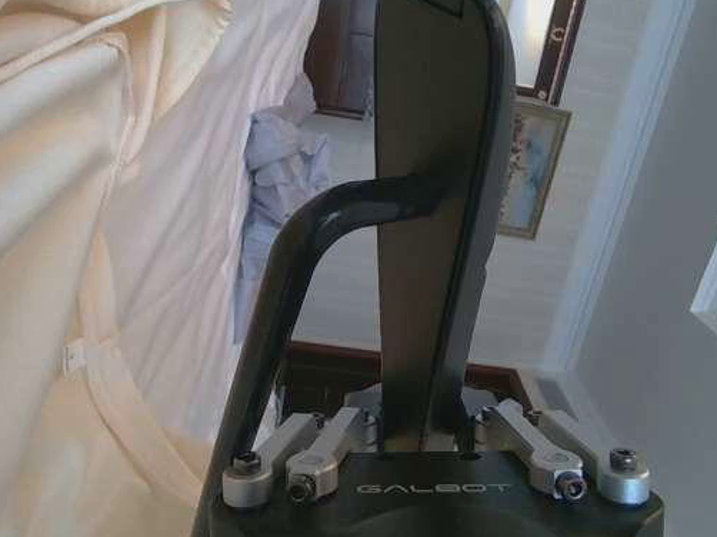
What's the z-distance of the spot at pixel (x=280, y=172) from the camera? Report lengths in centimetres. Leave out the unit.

83.7

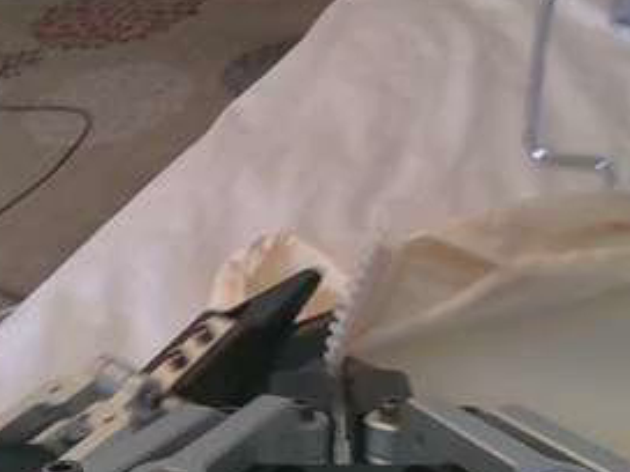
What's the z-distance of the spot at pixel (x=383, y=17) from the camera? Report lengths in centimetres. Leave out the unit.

92.0

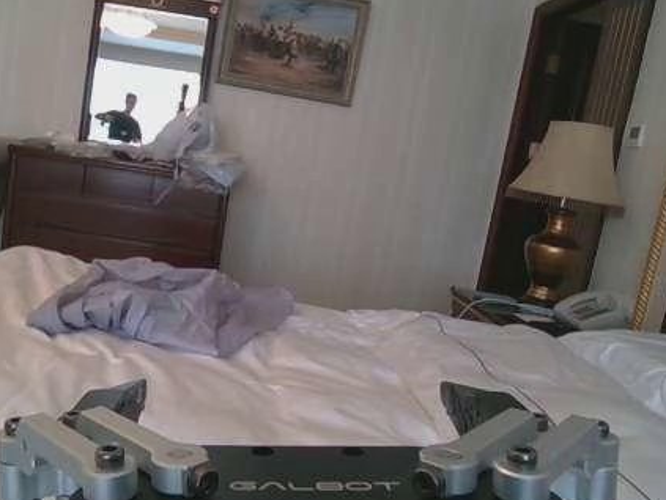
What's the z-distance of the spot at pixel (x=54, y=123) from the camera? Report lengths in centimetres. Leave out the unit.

345.1

